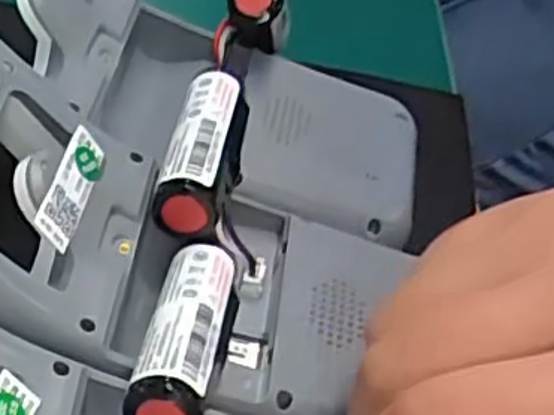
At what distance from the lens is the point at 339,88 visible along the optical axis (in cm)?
32.7

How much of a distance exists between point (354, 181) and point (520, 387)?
0.428 feet

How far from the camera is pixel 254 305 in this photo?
0.848ft

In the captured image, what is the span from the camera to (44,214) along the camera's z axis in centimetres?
21.4

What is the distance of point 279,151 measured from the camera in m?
0.291

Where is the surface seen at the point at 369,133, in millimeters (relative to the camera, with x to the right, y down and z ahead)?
(30, -24, 314)

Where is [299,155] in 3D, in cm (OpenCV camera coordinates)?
(0.6, -1.6, 29.3)

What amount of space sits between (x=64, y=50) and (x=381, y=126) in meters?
0.112

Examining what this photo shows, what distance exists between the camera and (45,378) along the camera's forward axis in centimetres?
19.9

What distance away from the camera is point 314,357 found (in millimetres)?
239

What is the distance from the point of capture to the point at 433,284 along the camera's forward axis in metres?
0.204

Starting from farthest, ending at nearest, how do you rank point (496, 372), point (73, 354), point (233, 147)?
point (233, 147) > point (73, 354) > point (496, 372)

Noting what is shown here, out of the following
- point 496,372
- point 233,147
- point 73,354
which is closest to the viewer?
point 496,372

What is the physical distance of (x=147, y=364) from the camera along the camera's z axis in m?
0.196

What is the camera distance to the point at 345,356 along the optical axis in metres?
0.243

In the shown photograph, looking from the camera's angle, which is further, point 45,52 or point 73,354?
point 45,52

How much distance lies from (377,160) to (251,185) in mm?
49

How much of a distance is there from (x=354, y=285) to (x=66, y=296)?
87mm

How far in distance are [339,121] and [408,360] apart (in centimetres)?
14.0

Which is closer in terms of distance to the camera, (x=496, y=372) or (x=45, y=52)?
(x=496, y=372)

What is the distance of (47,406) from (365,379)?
71 millimetres

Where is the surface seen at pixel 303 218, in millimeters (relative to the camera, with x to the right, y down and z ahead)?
(7, 4, 275)
